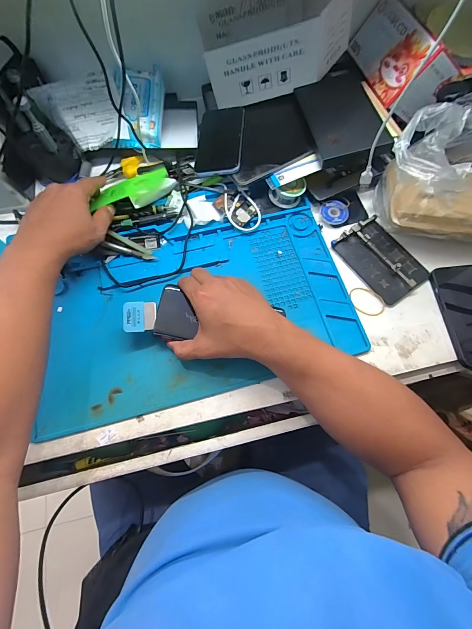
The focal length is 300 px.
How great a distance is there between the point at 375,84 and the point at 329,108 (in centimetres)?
8.1

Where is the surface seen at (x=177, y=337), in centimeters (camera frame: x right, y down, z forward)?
(-7.6, 3.0, 39.1)

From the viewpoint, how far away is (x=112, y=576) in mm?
385

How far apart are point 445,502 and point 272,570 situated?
0.17 m

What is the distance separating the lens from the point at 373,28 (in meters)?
0.52

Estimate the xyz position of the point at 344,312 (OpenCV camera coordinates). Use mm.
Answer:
(156, -3, 426)

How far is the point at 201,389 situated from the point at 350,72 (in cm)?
62.6

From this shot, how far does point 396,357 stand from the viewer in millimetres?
408

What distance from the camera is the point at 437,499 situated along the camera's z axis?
0.903 feet

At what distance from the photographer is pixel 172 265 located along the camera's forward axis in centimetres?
44.1

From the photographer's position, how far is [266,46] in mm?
442

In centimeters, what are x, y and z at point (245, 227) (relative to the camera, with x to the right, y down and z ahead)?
(1.5, -13.7, 47.0)

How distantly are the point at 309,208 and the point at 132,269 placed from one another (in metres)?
0.30

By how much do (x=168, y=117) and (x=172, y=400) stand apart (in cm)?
48.4

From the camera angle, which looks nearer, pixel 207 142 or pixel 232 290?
pixel 232 290

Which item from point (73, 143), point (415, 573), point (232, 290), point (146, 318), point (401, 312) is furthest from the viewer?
point (73, 143)

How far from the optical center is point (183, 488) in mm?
509

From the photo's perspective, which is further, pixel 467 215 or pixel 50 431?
pixel 467 215

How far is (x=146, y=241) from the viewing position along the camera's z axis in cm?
46.0

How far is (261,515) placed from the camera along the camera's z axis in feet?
1.04

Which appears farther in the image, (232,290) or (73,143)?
(73,143)

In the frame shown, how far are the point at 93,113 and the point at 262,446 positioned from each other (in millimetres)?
620

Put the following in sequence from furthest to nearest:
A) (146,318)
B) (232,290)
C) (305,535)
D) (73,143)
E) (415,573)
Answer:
(73,143) → (146,318) → (232,290) → (305,535) → (415,573)
